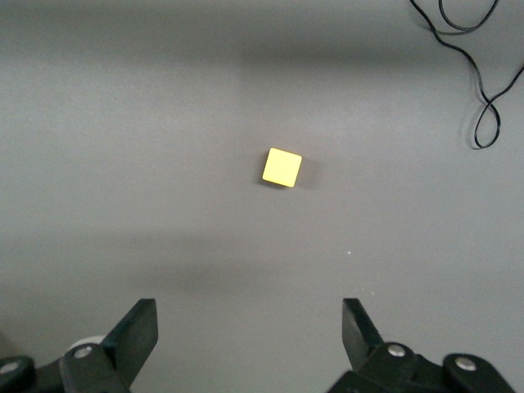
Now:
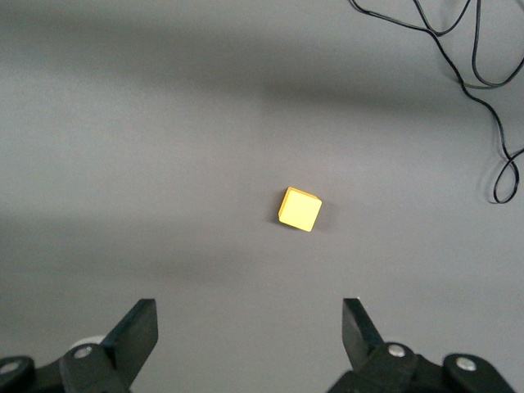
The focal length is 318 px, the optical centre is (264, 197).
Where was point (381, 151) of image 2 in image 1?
[358, 105]
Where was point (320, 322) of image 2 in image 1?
[313, 278]
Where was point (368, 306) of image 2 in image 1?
[359, 260]
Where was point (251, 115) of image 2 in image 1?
[230, 82]
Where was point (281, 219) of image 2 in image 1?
[264, 177]
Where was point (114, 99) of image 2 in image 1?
[102, 79]
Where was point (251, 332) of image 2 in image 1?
[248, 291]
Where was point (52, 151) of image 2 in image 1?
[51, 132]
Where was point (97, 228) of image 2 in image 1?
[97, 201]
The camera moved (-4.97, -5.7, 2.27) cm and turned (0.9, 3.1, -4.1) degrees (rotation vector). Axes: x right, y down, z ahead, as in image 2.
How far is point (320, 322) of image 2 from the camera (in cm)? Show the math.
In image 1: (313, 278)
Lens distortion: small
With the camera's turn undone = (313, 278) rotated by (-0.9, -3.1, 4.1) degrees = (290, 285)
Shift in y = 285 - 322 = -37 px
Pixels from centre = 285 - 197 = 88 px
Depth = (focal length * move down - pixels from centre * move ahead) / shift = (318 * (-5.7) - 88 * 2.27) / (-37) = (-1812.6 - 199.76) / (-37) = -2012.36 / (-37) = 54.4 cm
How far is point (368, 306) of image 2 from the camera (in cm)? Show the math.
In image 1: (359, 260)
Lens distortion: small
With the camera's turn undone = (359, 260) rotated by (-0.9, -3.1, 4.1) degrees = (336, 270)
Shift in y = 270 - 306 = -36 px
Pixels from centre = 270 - 197 = 73 px
Depth = (focal length * move down - pixels from centre * move ahead) / shift = (318 * (-5.7) - 73 * 2.27) / (-36) = (-1812.6 - 165.71) / (-36) = -1978.31 / (-36) = 55.0 cm
